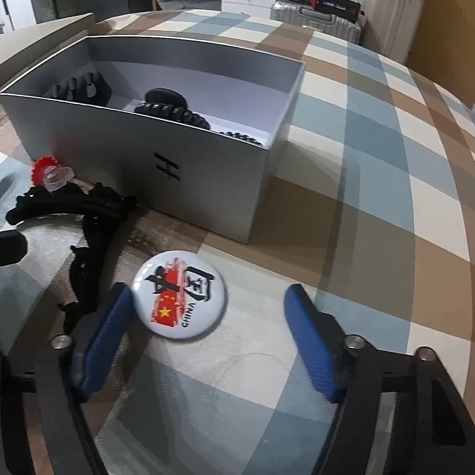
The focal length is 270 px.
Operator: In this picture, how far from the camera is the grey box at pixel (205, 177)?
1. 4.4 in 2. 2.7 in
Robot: 1
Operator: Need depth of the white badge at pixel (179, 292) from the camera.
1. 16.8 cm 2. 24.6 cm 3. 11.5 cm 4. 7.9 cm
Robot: 3
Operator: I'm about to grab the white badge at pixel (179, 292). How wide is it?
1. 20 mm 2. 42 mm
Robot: 2
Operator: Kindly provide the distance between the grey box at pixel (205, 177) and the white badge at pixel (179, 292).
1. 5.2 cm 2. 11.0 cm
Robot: 1
